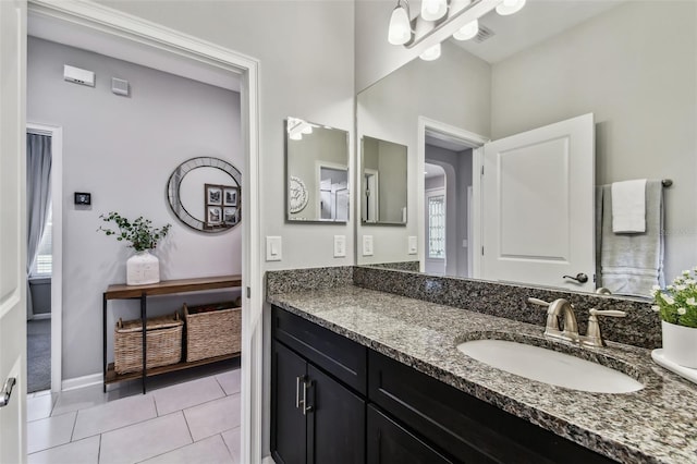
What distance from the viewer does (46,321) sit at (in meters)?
4.21

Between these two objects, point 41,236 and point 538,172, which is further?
point 41,236

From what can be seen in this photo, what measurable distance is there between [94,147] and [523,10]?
3006 mm

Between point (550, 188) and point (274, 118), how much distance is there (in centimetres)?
128

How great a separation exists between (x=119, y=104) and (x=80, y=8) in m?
1.69

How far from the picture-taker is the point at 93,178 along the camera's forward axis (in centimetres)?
251

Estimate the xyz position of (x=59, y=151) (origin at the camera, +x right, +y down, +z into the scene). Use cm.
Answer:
(-218, -60, 237)

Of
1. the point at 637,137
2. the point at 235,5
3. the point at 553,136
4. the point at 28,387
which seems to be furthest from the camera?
the point at 28,387

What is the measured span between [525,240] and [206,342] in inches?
100

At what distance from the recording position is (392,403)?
87 centimetres

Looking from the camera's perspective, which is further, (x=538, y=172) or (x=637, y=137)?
(x=538, y=172)

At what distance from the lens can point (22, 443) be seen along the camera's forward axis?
106cm

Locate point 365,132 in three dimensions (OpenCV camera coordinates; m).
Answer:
(0.10, -0.60, 1.89)

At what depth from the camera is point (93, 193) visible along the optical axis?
98.7 inches

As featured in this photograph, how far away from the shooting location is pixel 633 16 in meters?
0.91

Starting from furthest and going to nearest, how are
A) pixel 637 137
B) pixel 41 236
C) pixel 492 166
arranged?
pixel 41 236 > pixel 492 166 > pixel 637 137

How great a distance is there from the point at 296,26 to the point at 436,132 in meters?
0.97

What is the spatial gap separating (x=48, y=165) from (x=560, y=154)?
5930 mm

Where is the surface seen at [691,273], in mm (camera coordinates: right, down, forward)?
(863, 106, 791)

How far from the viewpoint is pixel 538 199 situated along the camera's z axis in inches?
44.4

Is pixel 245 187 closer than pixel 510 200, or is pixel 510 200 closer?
pixel 510 200

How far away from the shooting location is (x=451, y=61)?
144cm

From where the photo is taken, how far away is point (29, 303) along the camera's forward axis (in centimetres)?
426
